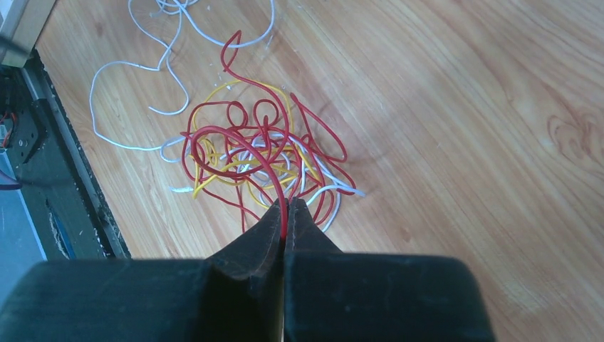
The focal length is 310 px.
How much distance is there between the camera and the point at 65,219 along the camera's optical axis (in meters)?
0.381

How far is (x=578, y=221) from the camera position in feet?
0.494

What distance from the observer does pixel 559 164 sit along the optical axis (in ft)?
0.502

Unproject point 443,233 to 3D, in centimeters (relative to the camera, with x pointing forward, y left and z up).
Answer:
(18.0, -8.6, -3.8)

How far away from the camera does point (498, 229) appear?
6.57 inches

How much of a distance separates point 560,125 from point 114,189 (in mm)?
385

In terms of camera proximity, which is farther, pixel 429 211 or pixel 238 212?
pixel 238 212

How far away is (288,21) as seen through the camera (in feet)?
0.727

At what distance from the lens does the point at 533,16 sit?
0.507 feet

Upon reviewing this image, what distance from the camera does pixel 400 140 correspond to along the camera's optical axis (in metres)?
0.189

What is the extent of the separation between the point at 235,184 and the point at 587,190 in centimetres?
21.8

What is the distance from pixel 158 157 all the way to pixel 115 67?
116 mm

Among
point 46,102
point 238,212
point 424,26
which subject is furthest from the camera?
point 46,102

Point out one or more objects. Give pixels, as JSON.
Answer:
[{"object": "red cable", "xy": [246, 142]}]

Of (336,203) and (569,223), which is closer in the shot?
(569,223)

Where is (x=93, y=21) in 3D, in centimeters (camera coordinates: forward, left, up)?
(33.7, 22.9, 16.5)

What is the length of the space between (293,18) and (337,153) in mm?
104

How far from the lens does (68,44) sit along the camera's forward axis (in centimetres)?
36.3
